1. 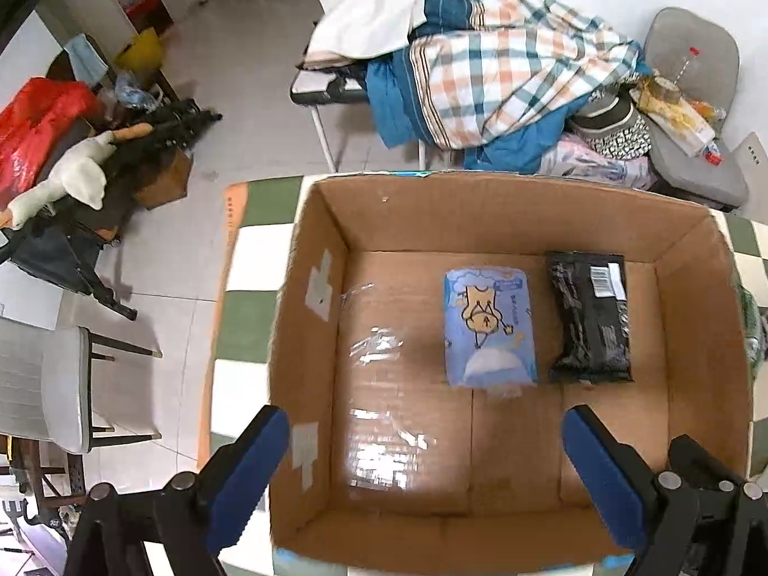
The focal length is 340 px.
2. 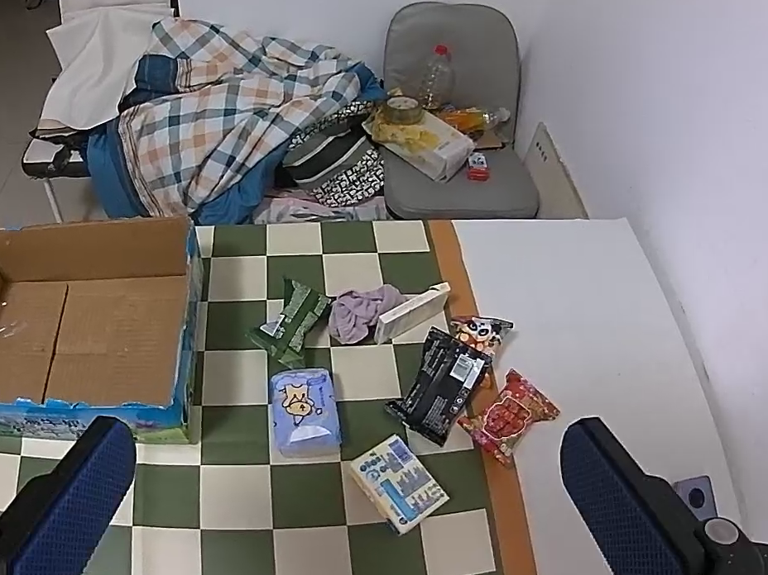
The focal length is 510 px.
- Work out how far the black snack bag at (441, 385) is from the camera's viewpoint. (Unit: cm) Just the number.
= 59.0
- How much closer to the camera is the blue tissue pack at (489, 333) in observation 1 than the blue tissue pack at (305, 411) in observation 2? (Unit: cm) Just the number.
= 30.2
